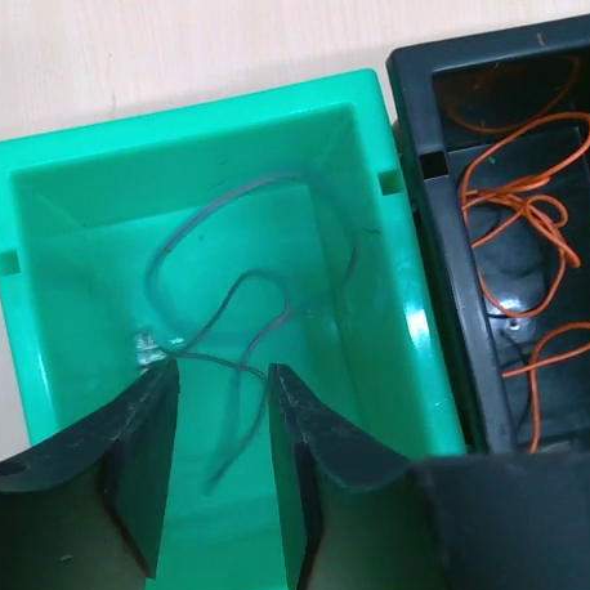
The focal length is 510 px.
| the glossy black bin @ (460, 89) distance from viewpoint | 0.15 m. |
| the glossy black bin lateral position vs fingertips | Right: 0.07 m. |
